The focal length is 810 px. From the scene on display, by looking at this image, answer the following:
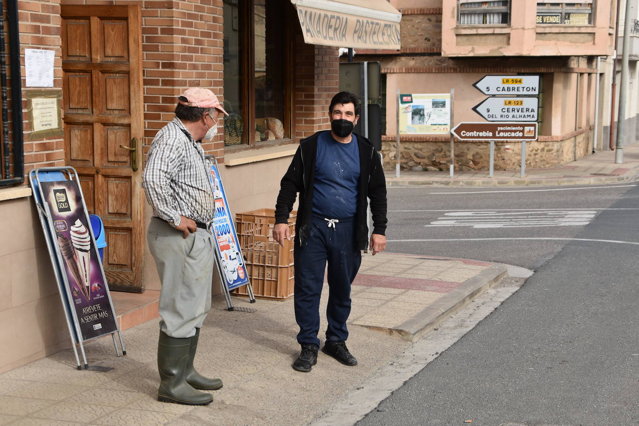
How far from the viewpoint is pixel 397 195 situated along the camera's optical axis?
736 inches

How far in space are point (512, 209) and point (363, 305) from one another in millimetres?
8693

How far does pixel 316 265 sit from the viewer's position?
19.4 ft

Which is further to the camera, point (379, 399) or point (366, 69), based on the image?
point (366, 69)

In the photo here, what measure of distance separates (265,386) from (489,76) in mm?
17092

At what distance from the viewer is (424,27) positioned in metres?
23.7

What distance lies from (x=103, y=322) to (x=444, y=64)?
19.2 m

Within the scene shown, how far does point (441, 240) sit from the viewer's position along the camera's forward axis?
12219 mm

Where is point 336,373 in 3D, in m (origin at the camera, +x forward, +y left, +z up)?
(5.86, -0.12, -1.16)

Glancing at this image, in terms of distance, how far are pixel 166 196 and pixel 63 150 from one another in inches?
73.2

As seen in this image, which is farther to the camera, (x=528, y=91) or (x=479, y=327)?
(x=528, y=91)

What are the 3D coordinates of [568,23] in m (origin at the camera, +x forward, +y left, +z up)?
(23.33, -7.16, 5.46)

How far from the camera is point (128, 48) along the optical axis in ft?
23.6

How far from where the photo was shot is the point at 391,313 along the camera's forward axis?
7.35m

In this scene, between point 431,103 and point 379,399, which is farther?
point 431,103

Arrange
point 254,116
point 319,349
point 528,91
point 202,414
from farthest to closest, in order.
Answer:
1. point 528,91
2. point 254,116
3. point 319,349
4. point 202,414

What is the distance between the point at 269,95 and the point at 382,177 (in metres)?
4.20

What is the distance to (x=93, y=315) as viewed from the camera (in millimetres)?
5844

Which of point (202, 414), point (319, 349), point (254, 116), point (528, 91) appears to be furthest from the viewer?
point (528, 91)

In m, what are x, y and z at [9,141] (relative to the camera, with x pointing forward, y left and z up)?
(5.70, 2.17, 0.50)

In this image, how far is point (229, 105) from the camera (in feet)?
29.9

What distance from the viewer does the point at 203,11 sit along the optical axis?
7.69 meters

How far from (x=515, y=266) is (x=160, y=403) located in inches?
245
